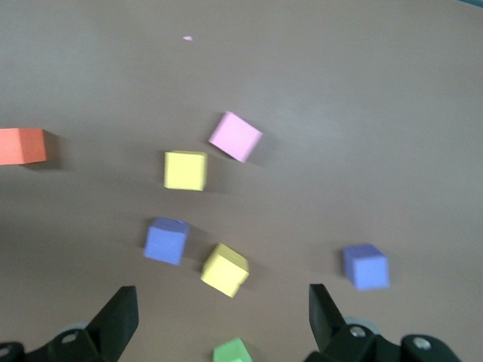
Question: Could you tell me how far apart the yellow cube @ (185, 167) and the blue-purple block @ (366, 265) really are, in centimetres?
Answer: 36 centimetres

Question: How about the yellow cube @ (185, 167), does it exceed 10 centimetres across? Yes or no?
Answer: no

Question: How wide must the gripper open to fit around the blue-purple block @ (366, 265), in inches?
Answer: 3 inches

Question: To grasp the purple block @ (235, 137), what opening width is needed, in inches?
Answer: 3 inches

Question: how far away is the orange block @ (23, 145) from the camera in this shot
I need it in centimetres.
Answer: 48 centimetres

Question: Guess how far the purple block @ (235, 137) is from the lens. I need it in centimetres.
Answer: 48 centimetres

